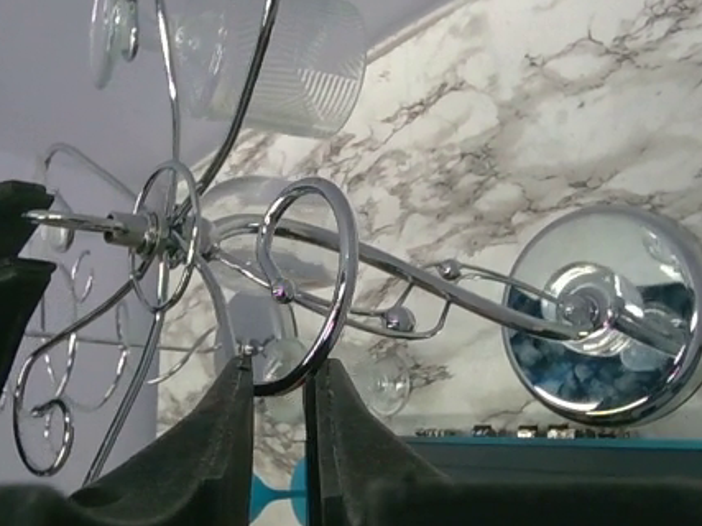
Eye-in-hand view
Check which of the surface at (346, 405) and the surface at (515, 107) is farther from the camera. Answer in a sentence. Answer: The surface at (515, 107) is further.
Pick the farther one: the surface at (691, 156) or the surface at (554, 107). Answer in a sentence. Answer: The surface at (554, 107) is the farther one.
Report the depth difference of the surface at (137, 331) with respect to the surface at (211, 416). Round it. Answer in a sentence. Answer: The gap is 88 cm.
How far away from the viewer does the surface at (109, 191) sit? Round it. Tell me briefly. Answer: Somewhere near 100 cm.
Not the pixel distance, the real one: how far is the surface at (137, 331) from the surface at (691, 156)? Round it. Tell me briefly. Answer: Roughly 81 cm.
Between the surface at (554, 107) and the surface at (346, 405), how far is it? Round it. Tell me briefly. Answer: Roughly 45 cm.
